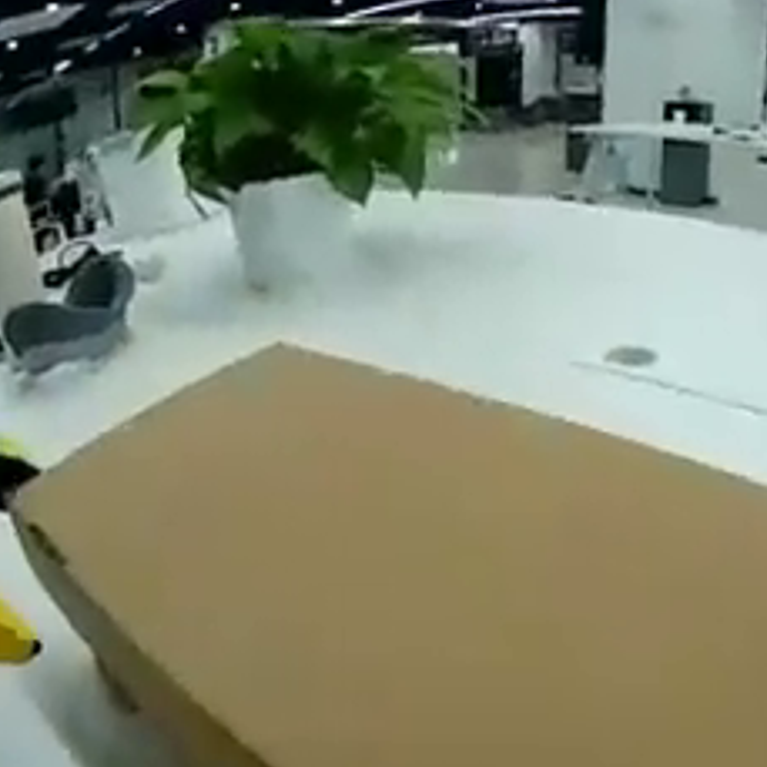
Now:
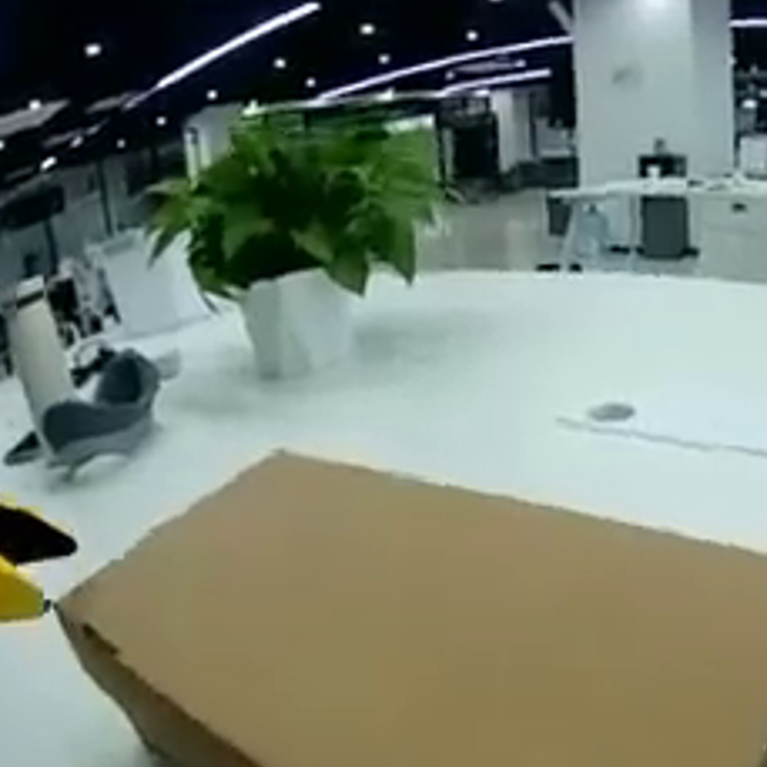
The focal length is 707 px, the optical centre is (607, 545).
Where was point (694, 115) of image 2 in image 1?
[725, 66]
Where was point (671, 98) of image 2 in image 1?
[703, 47]
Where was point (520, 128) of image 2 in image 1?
[546, 63]
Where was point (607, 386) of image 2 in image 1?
[627, 328]
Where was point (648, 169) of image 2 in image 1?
[672, 113]
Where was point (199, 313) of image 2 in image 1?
[188, 218]
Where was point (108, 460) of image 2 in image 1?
[74, 367]
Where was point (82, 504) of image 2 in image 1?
[44, 412]
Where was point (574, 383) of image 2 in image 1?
[590, 321]
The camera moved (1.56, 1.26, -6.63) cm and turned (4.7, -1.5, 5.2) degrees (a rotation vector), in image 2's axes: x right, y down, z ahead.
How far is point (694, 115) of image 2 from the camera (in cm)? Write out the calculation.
Match in image 1: (725, 66)
Lens distortion: too large to triangulate
Estimated depth: about 464.0 cm
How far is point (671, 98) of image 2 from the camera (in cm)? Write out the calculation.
Match in image 1: (703, 47)
Lens distortion: too large to triangulate
Estimated depth: about 459.6 cm
